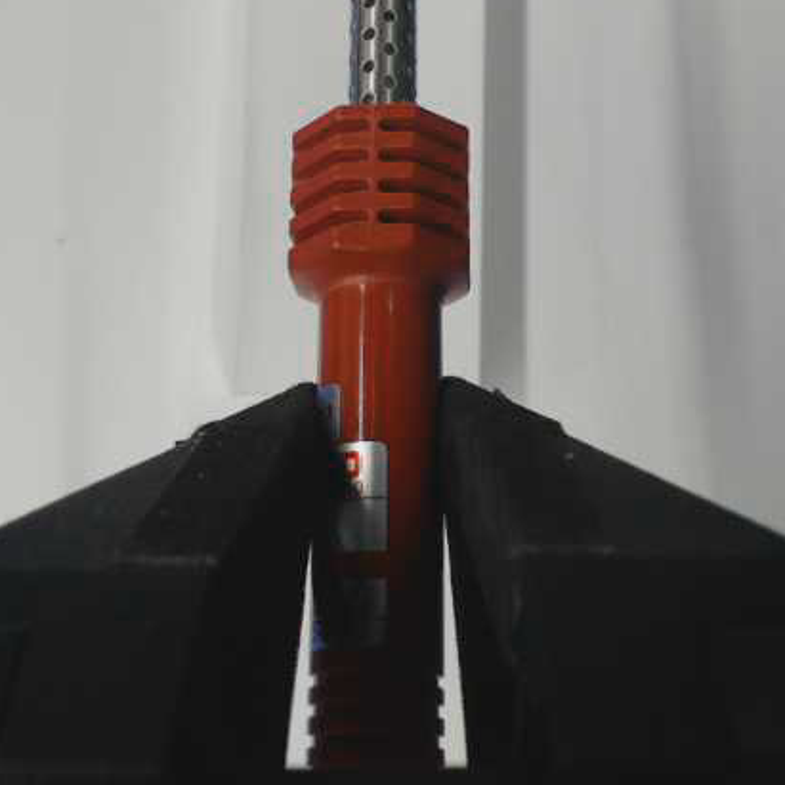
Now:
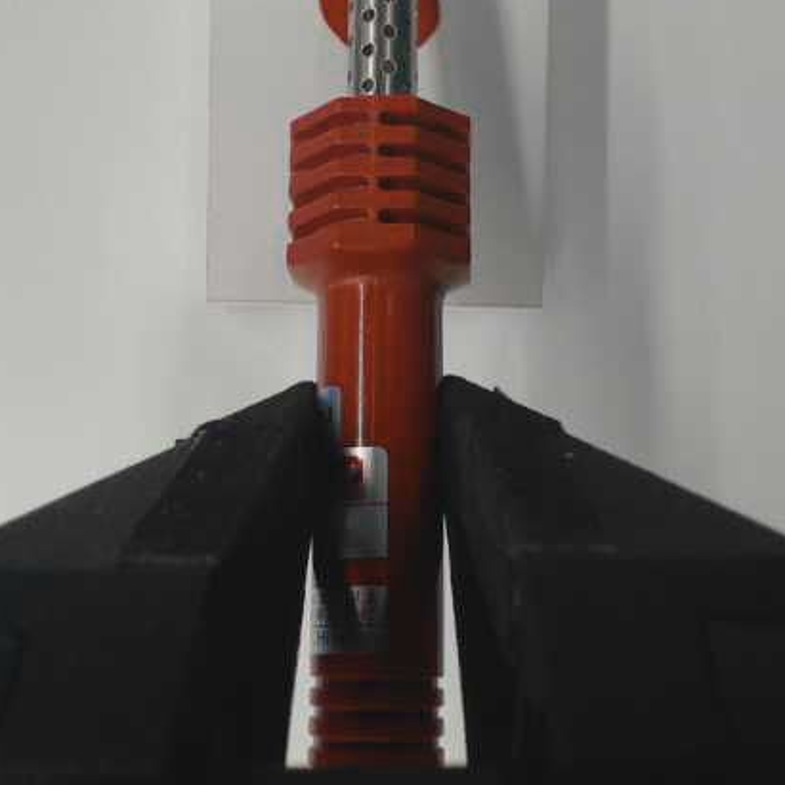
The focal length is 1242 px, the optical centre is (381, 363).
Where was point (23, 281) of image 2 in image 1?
[98, 387]
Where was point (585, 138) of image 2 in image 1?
[516, 290]
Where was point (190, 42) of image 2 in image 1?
[228, 216]
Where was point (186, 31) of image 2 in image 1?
[225, 208]
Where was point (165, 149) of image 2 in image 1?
[207, 292]
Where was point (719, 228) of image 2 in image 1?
[615, 357]
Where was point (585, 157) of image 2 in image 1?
[516, 304]
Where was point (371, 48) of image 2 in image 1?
moved
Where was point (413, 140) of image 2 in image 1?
moved
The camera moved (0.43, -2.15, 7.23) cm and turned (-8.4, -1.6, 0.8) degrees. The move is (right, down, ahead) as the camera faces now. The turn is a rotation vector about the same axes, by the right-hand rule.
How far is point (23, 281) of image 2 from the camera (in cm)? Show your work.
Match in image 1: (98, 387)
Lens distortion: small
With the camera's turn undone = (98, 387) rotated by (8.4, 1.6, -0.8) degrees = (131, 208)
Disparity in x = 131 - 23 = 108 px
Pixels from centre = 131 - 381 = -250 px
Depth = (focal length * move right - pixels from centre * move ahead) / disparity = (1242 * 0.43 - (-250) * 7.23) / 108 = (534.06 - (-1807.5)) / 108 = 2341.56 / 108 = 21.7 cm
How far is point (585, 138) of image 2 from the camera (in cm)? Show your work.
Match in image 1: (516, 290)
Lens distortion: small
With the camera's turn undone = (516, 290) rotated by (8.4, 1.6, -0.8) degrees = (552, 102)
Disparity in y = 102 - 138 = -36 px
Pixels from centre = 102 - 363 = -261 px
Depth = (focal length * move down - pixels from centre * move ahead) / disparity = (1242 * (-2.15) - (-261) * 7.23) / (-36) = (-2670.3 - (-1887.03)) / (-36) = -783.27 / (-36) = 21.8 cm
